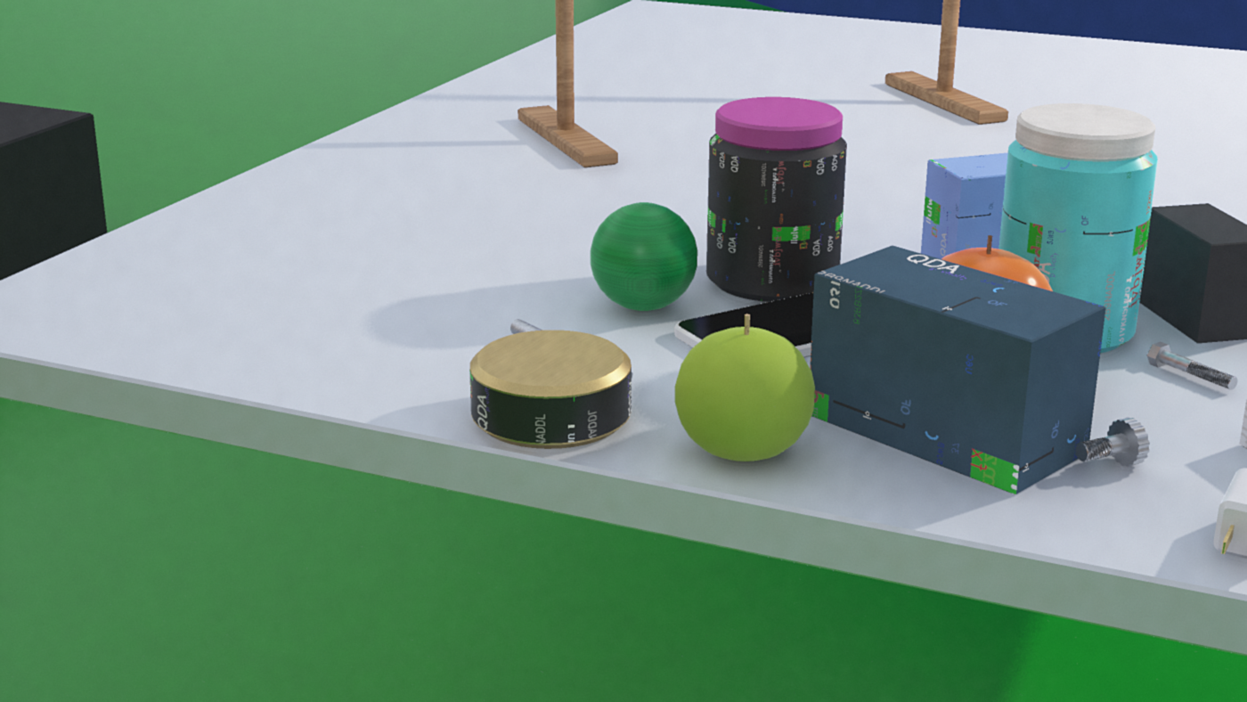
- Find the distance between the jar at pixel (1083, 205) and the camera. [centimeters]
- 94.2 centimetres
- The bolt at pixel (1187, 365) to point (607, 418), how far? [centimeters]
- 33.7 centimetres
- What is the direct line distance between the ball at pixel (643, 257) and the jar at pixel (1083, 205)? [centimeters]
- 25.4 centimetres
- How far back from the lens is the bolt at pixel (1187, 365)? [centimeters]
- 94.8 centimetres
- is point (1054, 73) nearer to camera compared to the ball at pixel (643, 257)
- no
